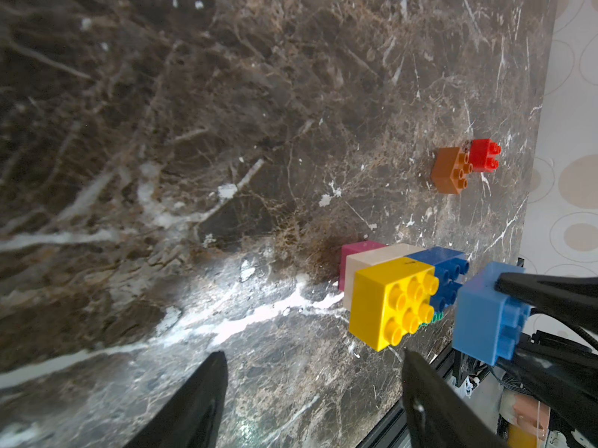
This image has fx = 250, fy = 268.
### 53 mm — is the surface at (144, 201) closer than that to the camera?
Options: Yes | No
No

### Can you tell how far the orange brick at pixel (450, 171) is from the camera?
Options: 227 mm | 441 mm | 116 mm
227 mm

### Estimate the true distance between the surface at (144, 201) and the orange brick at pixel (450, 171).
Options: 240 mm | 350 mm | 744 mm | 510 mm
240 mm

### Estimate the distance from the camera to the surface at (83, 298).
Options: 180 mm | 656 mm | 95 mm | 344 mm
95 mm

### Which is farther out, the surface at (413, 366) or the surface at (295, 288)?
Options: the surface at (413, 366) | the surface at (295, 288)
the surface at (295, 288)

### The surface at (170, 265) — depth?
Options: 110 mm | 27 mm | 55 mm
110 mm

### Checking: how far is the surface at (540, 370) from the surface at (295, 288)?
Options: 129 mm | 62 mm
129 mm

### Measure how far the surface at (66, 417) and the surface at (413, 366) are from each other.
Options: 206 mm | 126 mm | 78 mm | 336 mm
126 mm

